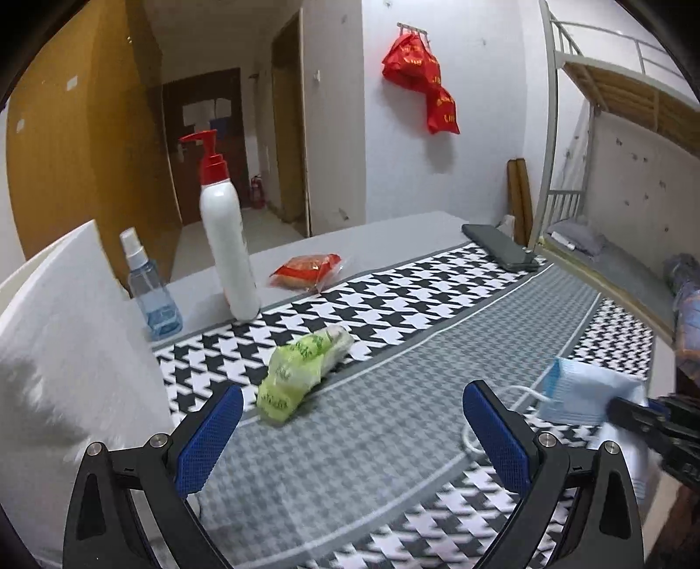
Prompt: Does the green tissue pack stretch wider than 7 centimetres? Return a boolean.
Response: False

Prompt: Quick one: the white pump bottle located at (228,245) or the red snack packet, which is farther out from the camera?
Response: The red snack packet is further.

Prompt: Which is closest to the camera between the small blue spray bottle located at (151,293) and the green tissue pack?
Response: The green tissue pack is nearer.

